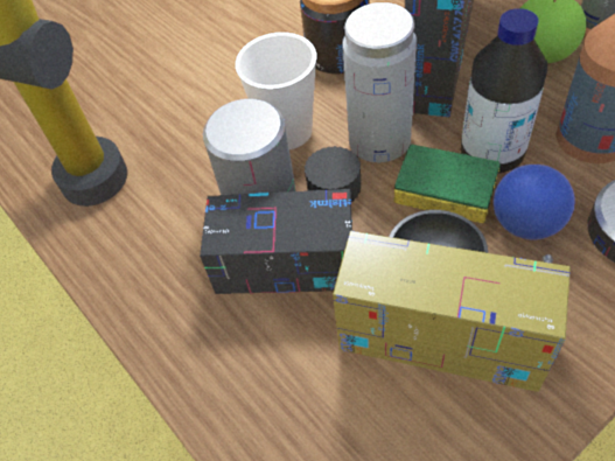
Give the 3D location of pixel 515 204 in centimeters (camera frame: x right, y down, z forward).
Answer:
(17.7, -2.2, 58.8)

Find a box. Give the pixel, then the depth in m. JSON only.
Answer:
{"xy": [275, 241], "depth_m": 0.570}

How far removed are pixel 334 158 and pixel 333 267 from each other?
0.437 ft

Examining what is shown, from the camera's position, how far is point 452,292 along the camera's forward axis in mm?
494

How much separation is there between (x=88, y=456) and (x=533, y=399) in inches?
36.99

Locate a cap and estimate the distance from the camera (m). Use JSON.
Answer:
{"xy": [334, 170], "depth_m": 0.656}

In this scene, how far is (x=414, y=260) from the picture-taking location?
51.2 cm

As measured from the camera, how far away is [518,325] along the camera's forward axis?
0.476m

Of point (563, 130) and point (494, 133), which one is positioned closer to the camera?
point (494, 133)

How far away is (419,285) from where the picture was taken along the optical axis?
500 millimetres

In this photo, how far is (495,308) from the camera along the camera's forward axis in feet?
1.588

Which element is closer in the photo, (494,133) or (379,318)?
(379,318)

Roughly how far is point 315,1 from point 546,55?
0.248m

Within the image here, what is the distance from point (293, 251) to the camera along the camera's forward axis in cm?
56.3

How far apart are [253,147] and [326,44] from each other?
0.218 meters

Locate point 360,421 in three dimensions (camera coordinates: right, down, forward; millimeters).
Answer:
(42, 155, 545)

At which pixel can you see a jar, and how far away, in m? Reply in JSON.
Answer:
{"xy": [330, 11], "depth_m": 0.704}

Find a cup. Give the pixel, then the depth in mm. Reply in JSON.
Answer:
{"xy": [278, 69], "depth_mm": 703}

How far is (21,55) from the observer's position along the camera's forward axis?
540 mm

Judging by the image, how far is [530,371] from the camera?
52.1cm
